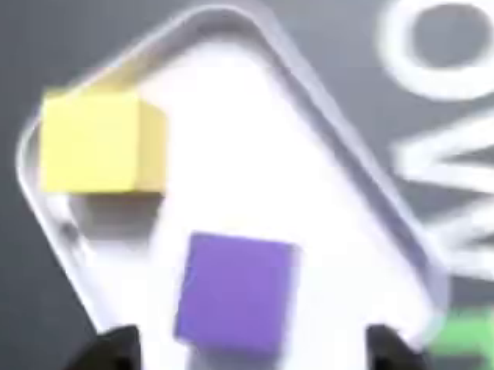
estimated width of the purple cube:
2.7 centimeters
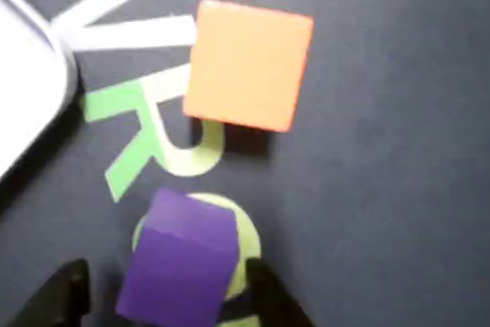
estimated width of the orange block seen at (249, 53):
2.5 centimeters
